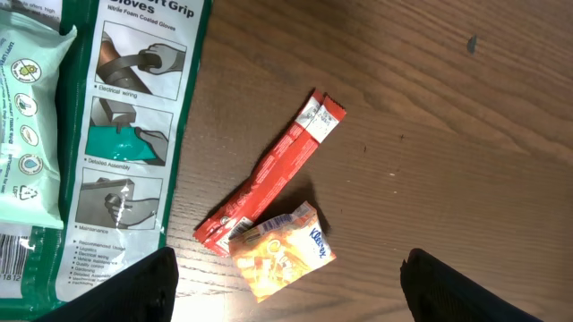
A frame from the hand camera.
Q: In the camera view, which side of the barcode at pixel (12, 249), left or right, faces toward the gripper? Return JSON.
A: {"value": "right"}
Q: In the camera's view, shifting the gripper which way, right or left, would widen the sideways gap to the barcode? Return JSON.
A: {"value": "right"}
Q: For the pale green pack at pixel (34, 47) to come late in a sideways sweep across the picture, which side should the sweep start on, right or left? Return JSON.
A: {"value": "right"}
